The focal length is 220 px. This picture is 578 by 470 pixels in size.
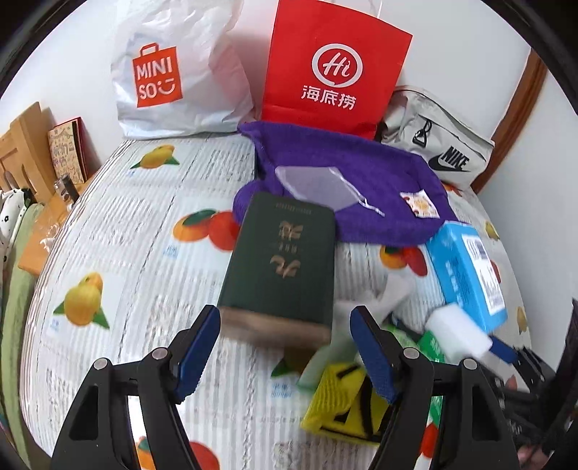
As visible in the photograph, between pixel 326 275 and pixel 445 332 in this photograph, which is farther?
pixel 445 332

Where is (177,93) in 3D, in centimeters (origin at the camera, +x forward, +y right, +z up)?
(23.0, -15.4, 22.6)

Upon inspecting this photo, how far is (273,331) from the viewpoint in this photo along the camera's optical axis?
0.132 m

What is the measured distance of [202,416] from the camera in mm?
135

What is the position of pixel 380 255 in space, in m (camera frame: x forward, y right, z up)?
(0.258, 0.118, -0.005)

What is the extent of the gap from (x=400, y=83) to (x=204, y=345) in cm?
60.2

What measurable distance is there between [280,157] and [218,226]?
0.160 meters

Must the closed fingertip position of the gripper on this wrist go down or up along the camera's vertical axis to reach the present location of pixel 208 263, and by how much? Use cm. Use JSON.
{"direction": "up", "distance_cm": 2.3}

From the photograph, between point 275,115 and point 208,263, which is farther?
point 275,115

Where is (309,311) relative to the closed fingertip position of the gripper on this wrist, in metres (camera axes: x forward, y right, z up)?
(0.010, 0.016, -0.005)

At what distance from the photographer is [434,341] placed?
182mm

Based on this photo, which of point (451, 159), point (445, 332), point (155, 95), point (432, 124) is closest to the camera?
point (445, 332)

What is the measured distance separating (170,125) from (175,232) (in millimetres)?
206

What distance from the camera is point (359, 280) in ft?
0.771

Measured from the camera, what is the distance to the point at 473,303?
18.7cm

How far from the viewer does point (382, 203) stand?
30.6 centimetres

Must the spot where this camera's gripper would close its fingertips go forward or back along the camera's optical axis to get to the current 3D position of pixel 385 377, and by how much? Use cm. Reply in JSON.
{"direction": "back", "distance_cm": 6.5}

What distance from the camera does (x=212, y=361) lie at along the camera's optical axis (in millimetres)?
164

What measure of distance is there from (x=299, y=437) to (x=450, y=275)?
0.846 ft

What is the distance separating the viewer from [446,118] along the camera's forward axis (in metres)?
0.312

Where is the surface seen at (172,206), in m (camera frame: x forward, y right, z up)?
(0.242, -0.137, 0.054)

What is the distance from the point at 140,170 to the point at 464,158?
650mm

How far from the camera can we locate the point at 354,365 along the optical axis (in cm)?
15.3

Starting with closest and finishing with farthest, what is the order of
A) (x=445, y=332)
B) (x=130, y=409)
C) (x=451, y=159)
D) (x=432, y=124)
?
(x=130, y=409)
(x=445, y=332)
(x=432, y=124)
(x=451, y=159)

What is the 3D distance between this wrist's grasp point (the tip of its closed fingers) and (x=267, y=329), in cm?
1.8

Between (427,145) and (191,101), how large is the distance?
45.0 centimetres

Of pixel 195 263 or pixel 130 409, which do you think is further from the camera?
pixel 195 263
